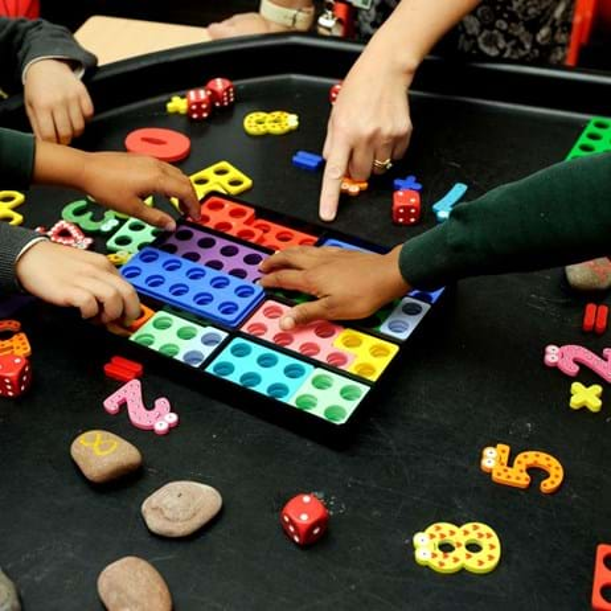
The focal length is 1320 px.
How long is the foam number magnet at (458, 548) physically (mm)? 47 mm
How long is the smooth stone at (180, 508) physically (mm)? 44 mm
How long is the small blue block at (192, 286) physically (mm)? 91 mm
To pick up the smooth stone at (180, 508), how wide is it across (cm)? 3 cm
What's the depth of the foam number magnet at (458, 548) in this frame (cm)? 72 cm
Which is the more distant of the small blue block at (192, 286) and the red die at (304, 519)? the small blue block
